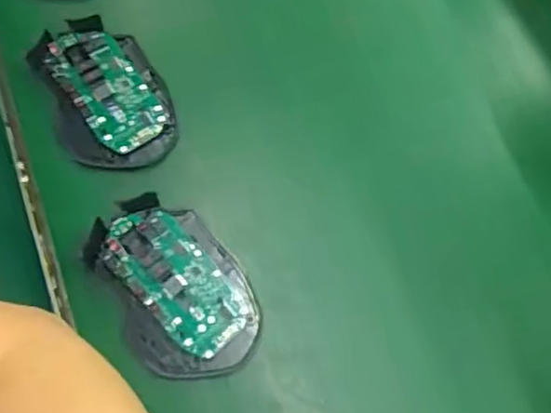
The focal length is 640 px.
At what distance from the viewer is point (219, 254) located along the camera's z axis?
400 mm

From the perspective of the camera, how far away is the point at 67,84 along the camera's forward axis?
0.440 m

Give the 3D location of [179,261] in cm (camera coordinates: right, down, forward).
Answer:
(-5.8, 3.3, 39.3)

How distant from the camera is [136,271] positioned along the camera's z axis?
390 millimetres

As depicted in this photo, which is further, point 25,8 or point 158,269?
point 25,8

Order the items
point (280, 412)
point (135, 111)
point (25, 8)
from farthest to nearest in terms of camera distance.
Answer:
point (25, 8), point (135, 111), point (280, 412)

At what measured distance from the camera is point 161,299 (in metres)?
0.384

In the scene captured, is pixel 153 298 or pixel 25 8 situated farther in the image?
pixel 25 8

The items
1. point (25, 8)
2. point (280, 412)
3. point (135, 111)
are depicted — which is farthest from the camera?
point (25, 8)

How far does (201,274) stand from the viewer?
39.0cm

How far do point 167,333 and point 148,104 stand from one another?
6.13 inches

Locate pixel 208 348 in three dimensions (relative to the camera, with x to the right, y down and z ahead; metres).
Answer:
(-0.038, 0.081, 0.374)

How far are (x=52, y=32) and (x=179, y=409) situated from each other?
278mm

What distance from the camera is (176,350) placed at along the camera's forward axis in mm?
376

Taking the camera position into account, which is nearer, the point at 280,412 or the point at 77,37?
the point at 280,412

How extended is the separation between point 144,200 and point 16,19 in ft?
0.603

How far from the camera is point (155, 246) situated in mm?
397

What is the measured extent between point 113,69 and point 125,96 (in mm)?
24

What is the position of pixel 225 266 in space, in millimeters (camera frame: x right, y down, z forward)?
(-30, 37, 397)

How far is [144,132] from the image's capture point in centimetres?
42.6

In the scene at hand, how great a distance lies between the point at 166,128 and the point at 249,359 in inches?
6.40

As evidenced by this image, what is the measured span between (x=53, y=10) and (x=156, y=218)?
190 millimetres

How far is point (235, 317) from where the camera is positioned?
381 mm
